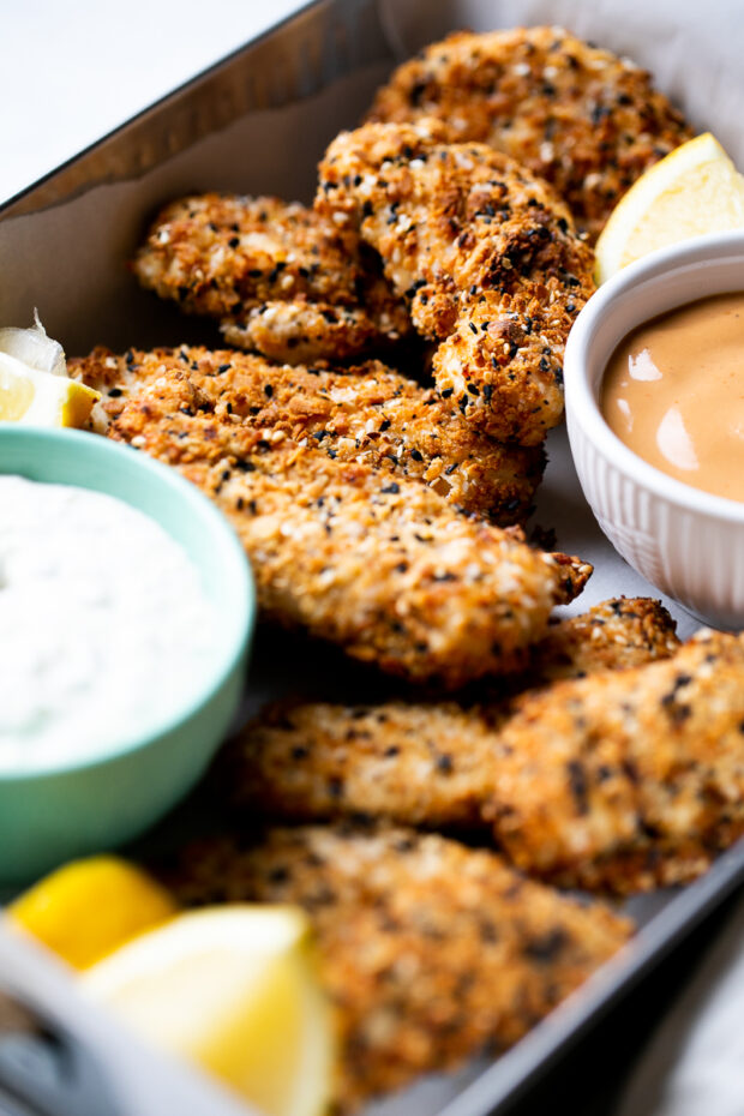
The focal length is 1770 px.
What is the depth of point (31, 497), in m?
0.46
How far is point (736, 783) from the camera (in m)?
0.44
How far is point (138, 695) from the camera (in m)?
0.42
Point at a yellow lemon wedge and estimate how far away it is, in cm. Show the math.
Position in the image: (91, 909)
Edges: (13, 921), (169, 895)
Apparent size = √((169 − 13)² + (921 − 895)²) = 158 px
Physical size ≈ 3.7 cm
Distance = focal length × physical size / apparent size = 1770 × 3.7 / 158 = 41.4 cm
